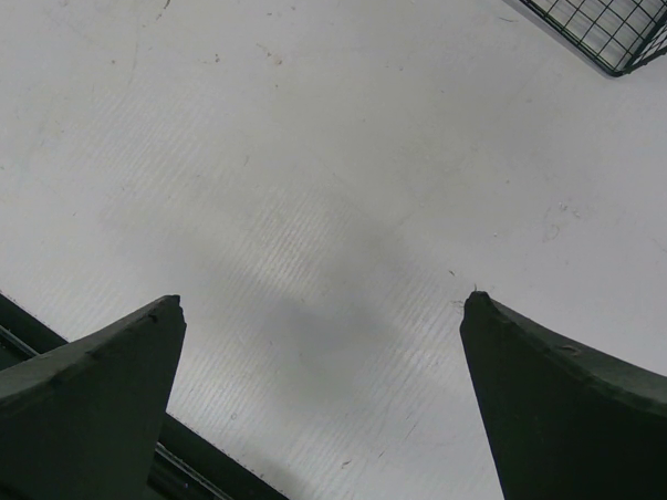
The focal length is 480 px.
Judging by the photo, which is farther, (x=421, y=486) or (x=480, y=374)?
(x=421, y=486)

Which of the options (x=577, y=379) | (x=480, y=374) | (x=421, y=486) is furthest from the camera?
(x=421, y=486)

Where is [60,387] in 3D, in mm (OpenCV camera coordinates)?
(-46, 23, 80)

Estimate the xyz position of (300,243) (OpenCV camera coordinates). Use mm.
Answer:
(-22, -4, 316)

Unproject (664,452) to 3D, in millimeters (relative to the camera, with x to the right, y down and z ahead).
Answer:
(43, 26, 62)

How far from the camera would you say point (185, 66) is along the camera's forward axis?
32.4 centimetres

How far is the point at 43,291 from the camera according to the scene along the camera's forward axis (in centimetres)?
31.6

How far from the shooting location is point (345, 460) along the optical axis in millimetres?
309

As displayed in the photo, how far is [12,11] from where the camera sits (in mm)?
327

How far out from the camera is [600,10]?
32.3 cm

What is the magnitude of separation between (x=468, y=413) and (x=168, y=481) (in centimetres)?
20.2

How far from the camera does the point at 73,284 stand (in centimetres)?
31.6

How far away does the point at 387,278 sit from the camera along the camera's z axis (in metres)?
0.31

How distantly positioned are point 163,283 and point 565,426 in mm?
277

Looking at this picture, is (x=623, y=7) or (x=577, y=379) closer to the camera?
(x=577, y=379)

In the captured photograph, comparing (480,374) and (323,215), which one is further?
(323,215)

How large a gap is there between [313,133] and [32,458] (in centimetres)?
27.4

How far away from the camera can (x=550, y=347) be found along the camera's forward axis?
0.319 ft

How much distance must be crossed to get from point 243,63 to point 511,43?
182mm

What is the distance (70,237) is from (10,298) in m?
0.06

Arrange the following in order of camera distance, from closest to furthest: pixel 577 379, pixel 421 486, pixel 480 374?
pixel 577 379 → pixel 480 374 → pixel 421 486

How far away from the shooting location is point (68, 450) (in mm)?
82

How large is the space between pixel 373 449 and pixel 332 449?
26 millimetres
